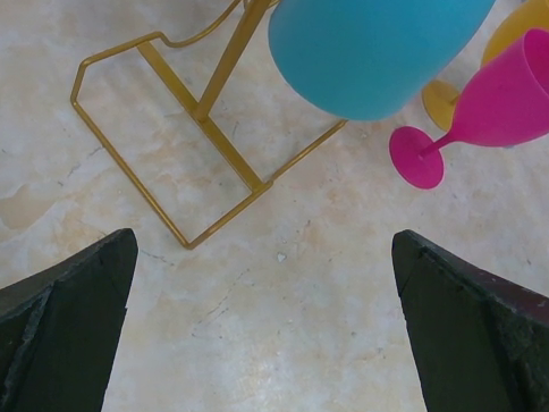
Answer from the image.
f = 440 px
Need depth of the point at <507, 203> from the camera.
0.531 meters
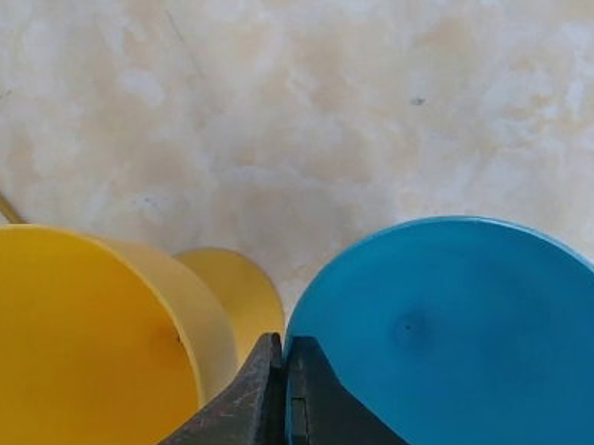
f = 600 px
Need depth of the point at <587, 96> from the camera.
0.284 meters
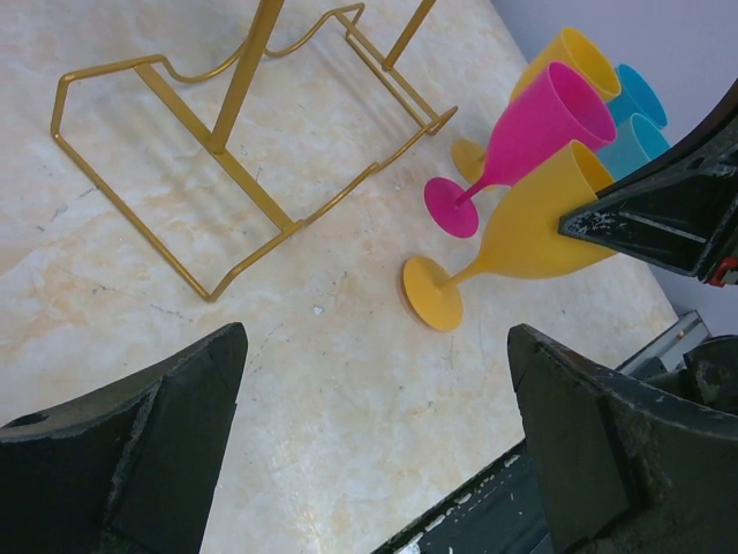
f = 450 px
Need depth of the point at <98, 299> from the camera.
0.264 meters
